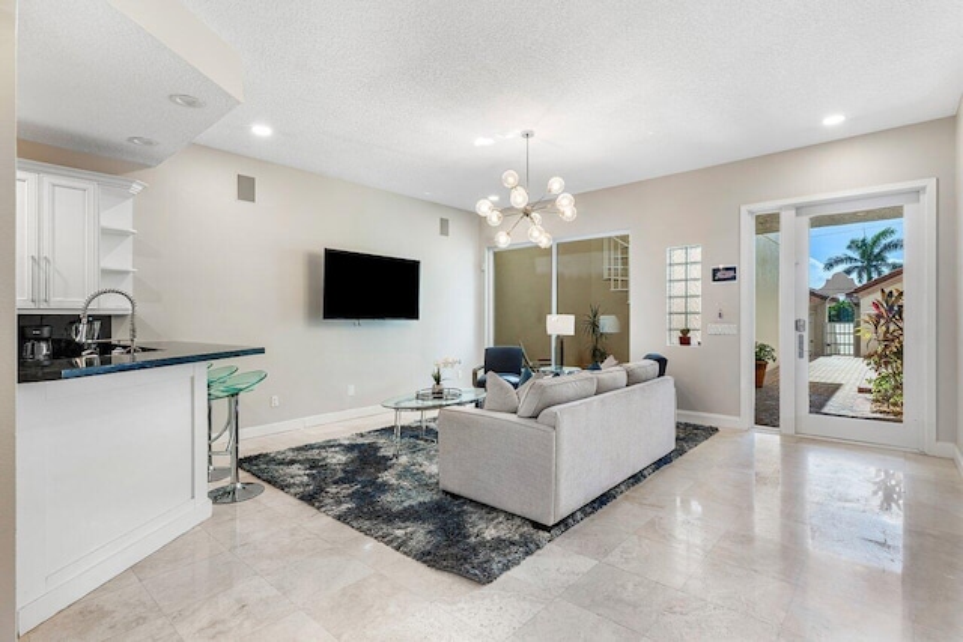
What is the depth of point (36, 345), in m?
3.500
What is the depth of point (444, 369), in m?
4.836
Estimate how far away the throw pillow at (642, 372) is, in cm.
383.1
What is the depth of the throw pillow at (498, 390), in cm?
311.9
